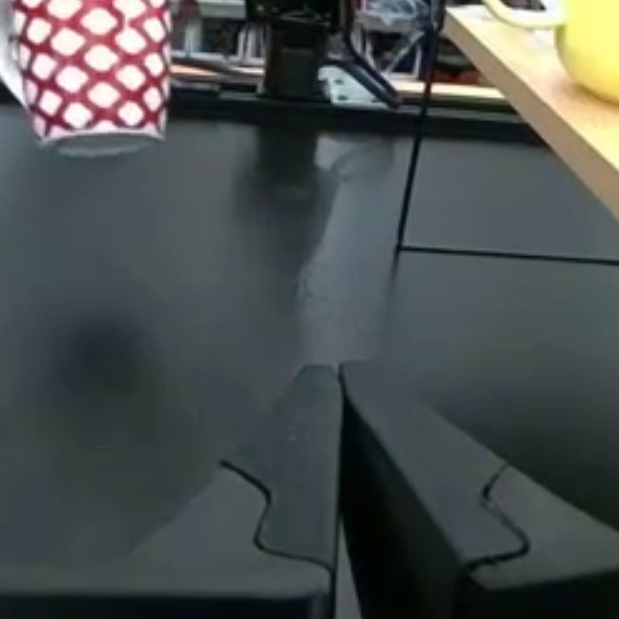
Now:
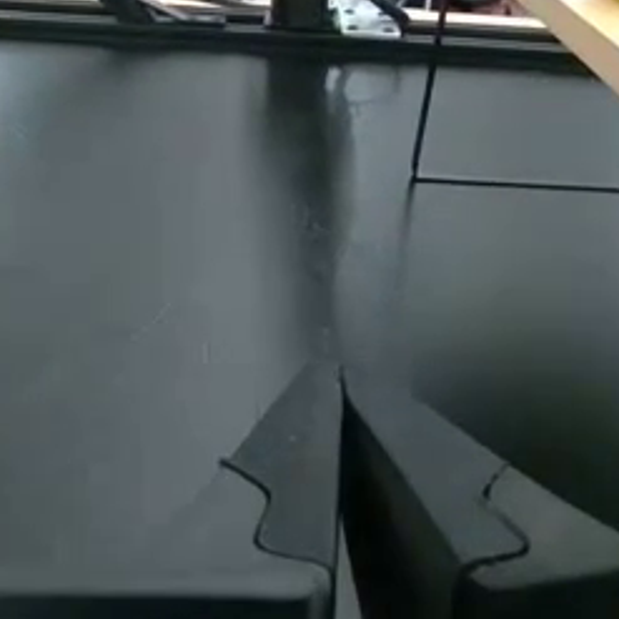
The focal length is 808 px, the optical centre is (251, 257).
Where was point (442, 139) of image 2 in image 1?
[428, 210]
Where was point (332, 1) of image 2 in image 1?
[322, 72]
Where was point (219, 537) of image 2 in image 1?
on the gripper
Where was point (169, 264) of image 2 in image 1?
[161, 328]
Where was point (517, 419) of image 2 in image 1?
hidden
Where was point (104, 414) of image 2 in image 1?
[96, 476]
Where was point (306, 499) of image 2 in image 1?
on the gripper
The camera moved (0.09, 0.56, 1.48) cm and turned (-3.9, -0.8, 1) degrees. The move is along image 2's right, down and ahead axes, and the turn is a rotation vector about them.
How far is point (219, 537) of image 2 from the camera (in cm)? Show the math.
Match in image 1: it moves with the camera, so can't triangulate
Depth ≈ 6.1 cm
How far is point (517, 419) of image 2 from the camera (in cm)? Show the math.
Match in image 1: hidden, so can't triangulate
Depth ≈ 31.5 cm
